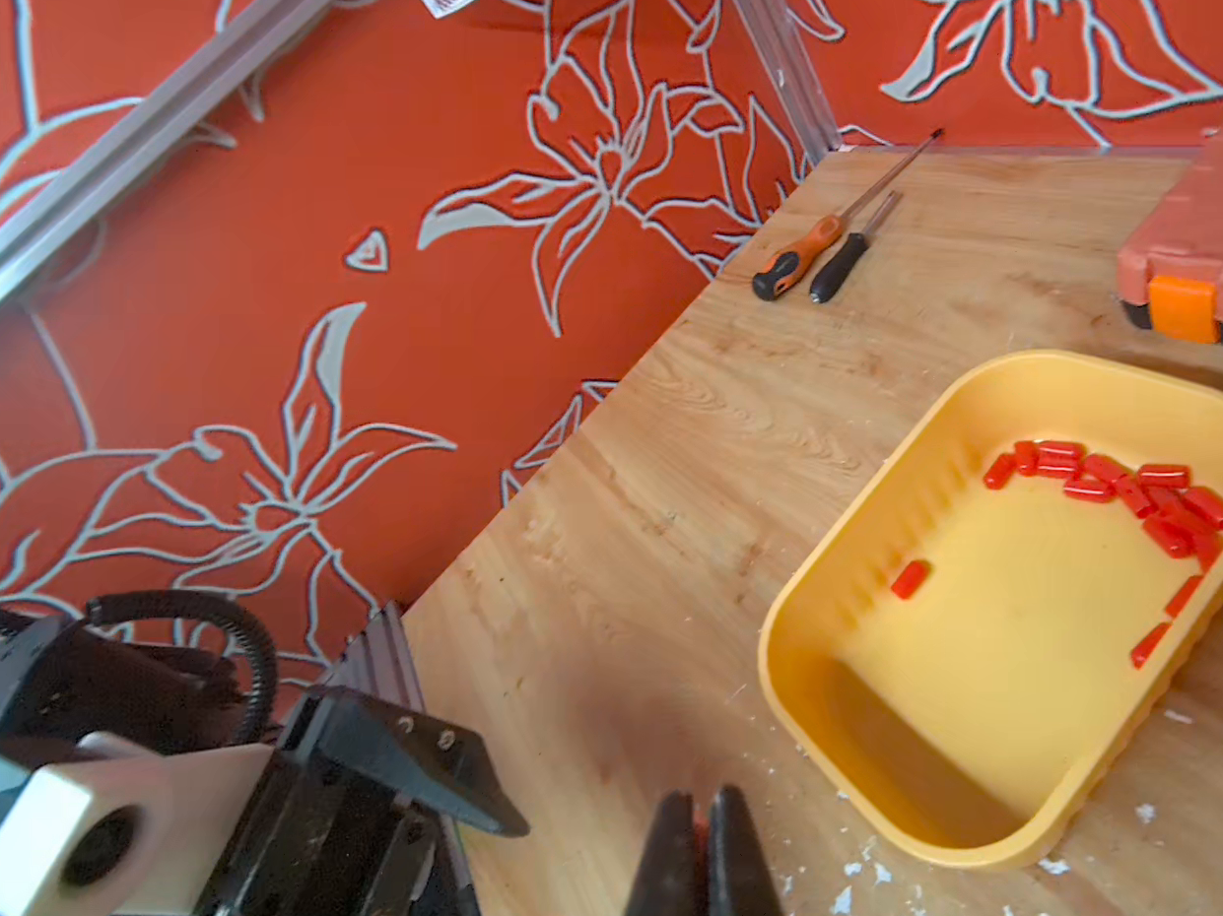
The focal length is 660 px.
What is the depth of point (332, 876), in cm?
23.4
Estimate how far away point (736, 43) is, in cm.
76.8
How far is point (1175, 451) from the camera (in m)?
0.35
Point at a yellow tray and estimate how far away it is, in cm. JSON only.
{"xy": [964, 699], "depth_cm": 35.5}
